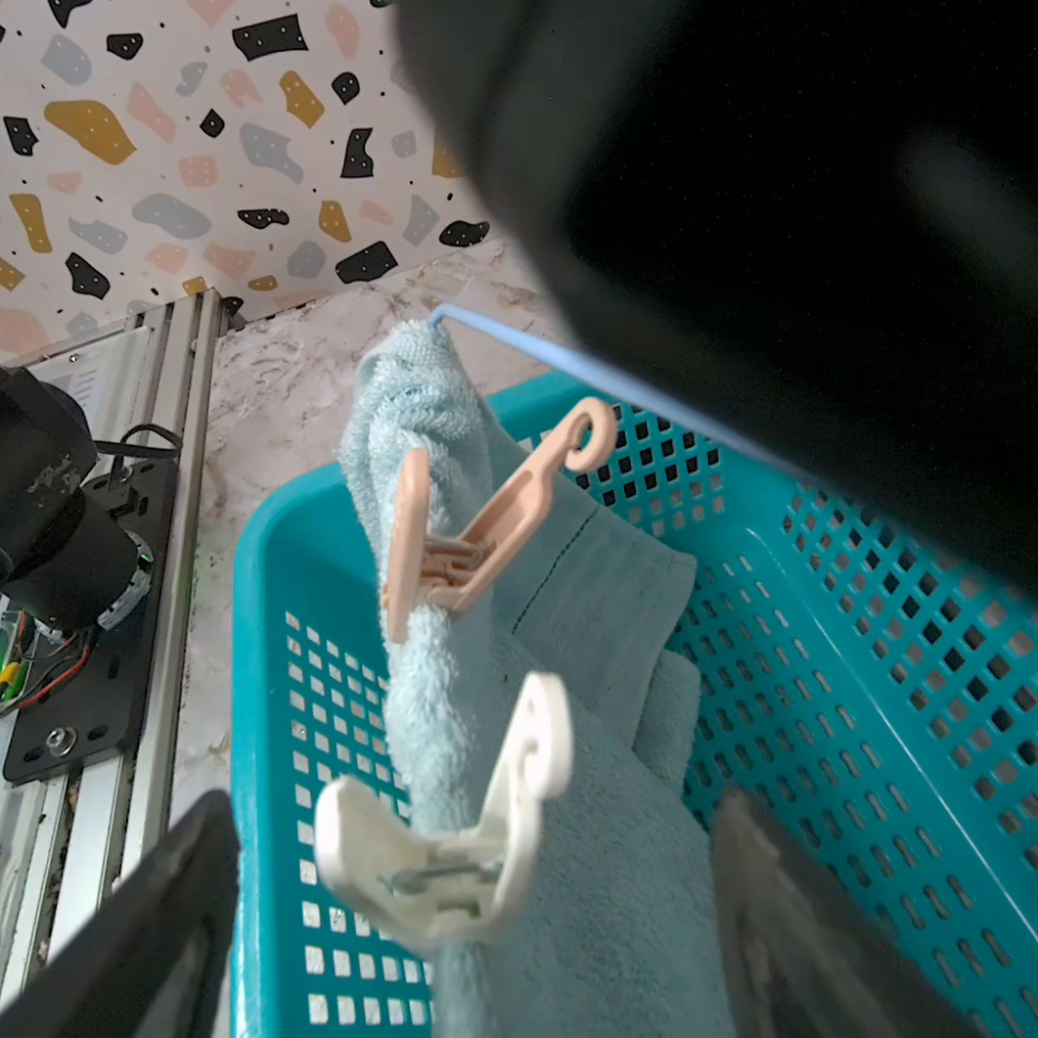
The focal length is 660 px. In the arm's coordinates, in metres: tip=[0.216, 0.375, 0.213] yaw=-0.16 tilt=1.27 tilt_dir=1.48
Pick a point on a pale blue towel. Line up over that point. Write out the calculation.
Pale blue towel: at (616, 600)
Going straight down, the gripper lands at: (591, 1029)
Gap right in the picture ~ 0.030 m
Gap up in the picture ~ 0.141 m
Picture right, in the arm's axes = (cos(yaw), sin(yaw)) = (cos(-0.16), sin(-0.16)) = (0.987, -0.159)
Picture up, in the arm's axes = (-sin(yaw), cos(yaw)) = (0.159, 0.987)
Move = gap right * picture right + gap up * picture up = 0.030 * (0.987, -0.159) + 0.141 * (0.159, 0.987) = (0.052, 0.134) m
Goal = tip + move = (0.216, 0.375) + (0.052, 0.134) = (0.268, 0.509) m
Distance to move = sqrt(0.052**2 + 0.134**2) = 0.144 m
Lined up before the move (within 0.02 m)? 0.144 >= 0.02, so no
